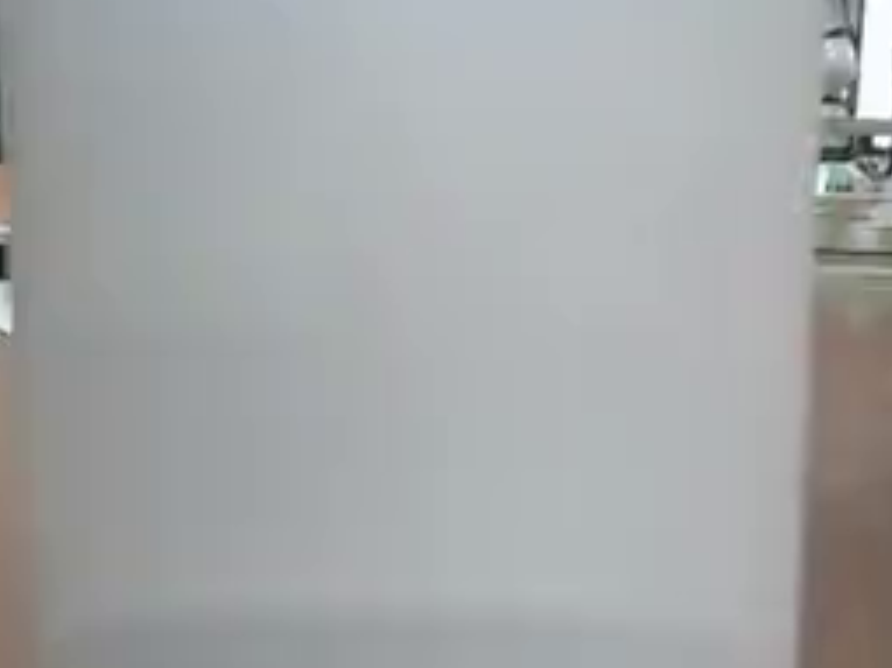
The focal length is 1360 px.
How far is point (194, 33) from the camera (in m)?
0.079
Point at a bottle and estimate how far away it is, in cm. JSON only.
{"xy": [418, 424], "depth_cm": 8.1}
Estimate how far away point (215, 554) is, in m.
0.085
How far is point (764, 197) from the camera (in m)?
0.089
